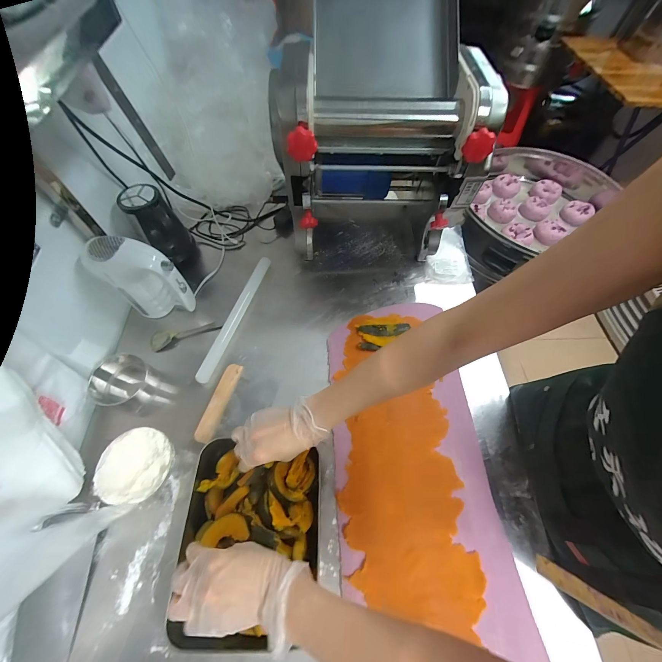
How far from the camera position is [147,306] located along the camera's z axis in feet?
1.97

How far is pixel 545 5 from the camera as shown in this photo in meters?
1.55

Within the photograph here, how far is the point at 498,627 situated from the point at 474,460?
21.2cm

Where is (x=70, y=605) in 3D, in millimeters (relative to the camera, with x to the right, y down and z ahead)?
(-398, 420, 439)

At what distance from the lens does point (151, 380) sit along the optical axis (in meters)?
0.57

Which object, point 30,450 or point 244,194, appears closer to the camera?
point 30,450

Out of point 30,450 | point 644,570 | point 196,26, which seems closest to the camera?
point 644,570

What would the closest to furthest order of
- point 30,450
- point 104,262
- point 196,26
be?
point 30,450, point 104,262, point 196,26

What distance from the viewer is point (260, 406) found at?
1.809ft

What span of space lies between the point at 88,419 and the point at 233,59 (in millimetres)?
904

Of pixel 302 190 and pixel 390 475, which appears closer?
pixel 390 475

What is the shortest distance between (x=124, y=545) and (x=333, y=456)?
0.34 meters

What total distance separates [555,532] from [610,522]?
0.10m

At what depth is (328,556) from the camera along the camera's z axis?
43.7 cm

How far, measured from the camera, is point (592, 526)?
1.111ft

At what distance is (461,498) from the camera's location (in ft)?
1.55

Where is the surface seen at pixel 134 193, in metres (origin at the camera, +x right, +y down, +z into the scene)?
(-0.421, -0.295, 0.614)

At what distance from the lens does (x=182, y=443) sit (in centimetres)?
56.3

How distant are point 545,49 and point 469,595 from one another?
262.9cm

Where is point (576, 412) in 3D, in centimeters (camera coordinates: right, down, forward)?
(32.4, 10.8, 37.8)

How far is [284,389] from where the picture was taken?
57.2cm

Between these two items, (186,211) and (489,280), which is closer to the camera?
(186,211)

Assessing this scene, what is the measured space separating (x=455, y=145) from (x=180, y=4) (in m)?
0.84
